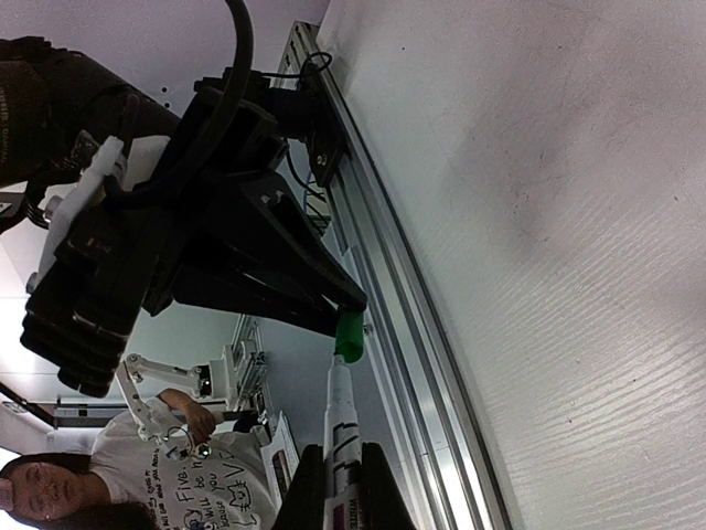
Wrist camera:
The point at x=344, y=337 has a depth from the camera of 149 millimetres.
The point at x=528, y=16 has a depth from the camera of 182 millimetres.
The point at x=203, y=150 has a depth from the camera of 91 millimetres.
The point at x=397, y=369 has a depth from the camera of 307 millimetres.
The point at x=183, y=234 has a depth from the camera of 136 millimetres.
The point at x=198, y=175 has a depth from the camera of 132 millimetres.
